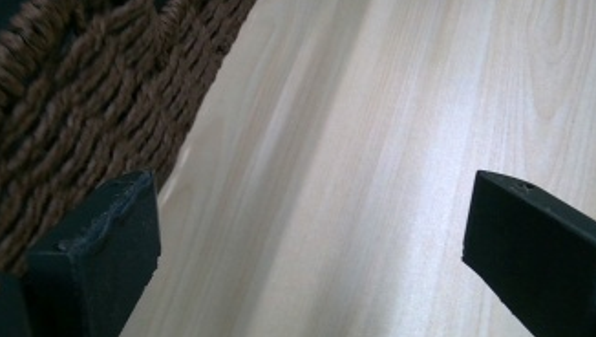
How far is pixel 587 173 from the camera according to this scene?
204mm

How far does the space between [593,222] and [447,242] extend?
121 millimetres

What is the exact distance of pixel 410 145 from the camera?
0.211 meters

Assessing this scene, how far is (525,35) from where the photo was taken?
0.775 feet

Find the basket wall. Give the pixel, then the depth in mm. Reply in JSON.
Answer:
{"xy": [72, 118], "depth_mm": 120}

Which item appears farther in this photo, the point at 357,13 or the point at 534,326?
the point at 357,13

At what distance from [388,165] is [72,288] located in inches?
6.66

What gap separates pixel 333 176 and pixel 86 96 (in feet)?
0.399

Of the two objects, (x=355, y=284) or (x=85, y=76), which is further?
(x=355, y=284)

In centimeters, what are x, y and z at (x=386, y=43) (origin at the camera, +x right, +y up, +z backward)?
(5.2, 7.4, -23.6)

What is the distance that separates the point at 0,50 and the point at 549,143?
234mm

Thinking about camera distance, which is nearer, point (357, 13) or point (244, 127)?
point (244, 127)

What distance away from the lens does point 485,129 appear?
21.4 centimetres

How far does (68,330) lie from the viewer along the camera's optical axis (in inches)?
2.45

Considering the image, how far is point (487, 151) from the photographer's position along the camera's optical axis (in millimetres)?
209

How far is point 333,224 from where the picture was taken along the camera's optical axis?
19.6 centimetres

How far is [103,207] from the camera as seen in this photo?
0.074 m

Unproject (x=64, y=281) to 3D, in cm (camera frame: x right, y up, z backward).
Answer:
(-3.6, -1.8, -6.0)
